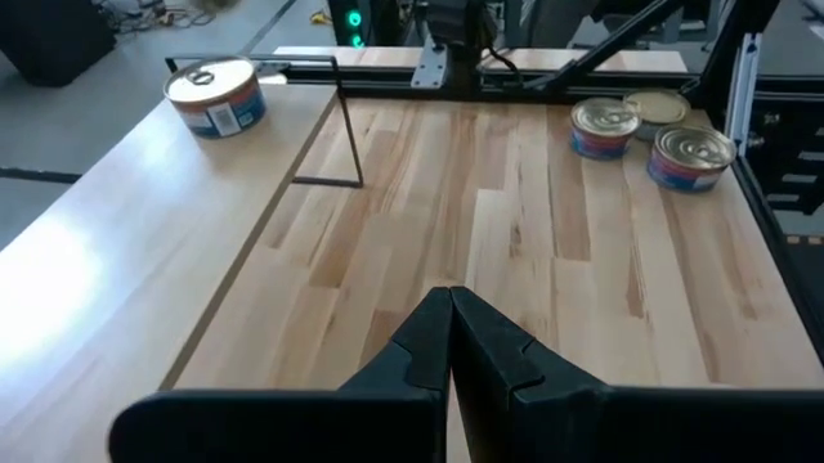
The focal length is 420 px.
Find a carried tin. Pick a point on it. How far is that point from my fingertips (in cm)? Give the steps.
Where the fingertips would meet: at (453, 307), depth ≈ 11.0 cm
Carried tin: at (213, 89), depth ≈ 38.5 cm
Forward = object depth - fingertip depth = 38.5 - 11.0 = 27.5 cm
Right of the fingertips ≈ -19.7 cm
Down from the fingertips ≈ -15.5 cm
Straight-line distance = √(forward² + right² + down²) = √(27.5² + (-19.7)² + (-15.5)²) = 37.2 cm
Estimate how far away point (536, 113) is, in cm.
64.0
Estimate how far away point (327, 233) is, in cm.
51.4
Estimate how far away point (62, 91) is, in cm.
262.2
